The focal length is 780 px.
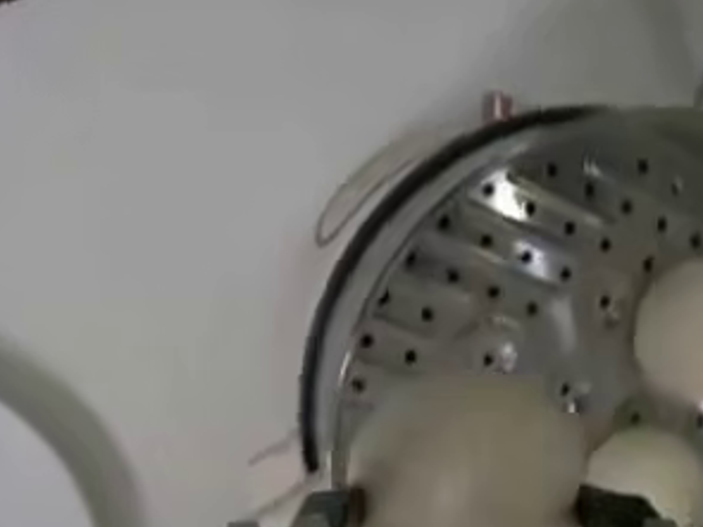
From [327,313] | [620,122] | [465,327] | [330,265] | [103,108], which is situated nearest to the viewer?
[620,122]

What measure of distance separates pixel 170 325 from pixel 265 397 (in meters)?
0.079

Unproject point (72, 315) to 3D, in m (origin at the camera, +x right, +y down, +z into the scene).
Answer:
(-0.169, 0.033, 0.498)

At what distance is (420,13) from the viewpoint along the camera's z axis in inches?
20.25

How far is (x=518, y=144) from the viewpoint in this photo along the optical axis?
1.080 ft

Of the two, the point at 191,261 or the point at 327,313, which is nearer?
the point at 327,313

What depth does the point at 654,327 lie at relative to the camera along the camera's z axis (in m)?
0.398

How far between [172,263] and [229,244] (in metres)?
0.037

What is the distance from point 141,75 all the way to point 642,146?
292mm

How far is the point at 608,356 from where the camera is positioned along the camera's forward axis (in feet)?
1.370

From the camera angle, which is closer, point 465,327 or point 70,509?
point 465,327

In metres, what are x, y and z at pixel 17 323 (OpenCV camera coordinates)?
(-0.200, 0.037, 0.492)

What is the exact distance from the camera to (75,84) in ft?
1.574

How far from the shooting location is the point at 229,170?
504mm

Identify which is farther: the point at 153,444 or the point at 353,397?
the point at 153,444

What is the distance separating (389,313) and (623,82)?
283mm

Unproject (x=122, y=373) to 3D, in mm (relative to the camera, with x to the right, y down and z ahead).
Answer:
(-144, 71, 510)

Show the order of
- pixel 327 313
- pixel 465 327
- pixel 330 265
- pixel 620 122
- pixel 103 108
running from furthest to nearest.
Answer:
pixel 330 265
pixel 103 108
pixel 465 327
pixel 327 313
pixel 620 122

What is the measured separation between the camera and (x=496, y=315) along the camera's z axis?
1.315 ft

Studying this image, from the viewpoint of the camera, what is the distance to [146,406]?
0.516 metres

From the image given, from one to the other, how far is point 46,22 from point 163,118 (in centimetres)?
7.9

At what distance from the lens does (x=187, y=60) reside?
1.609 ft

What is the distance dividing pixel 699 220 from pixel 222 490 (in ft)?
1.158
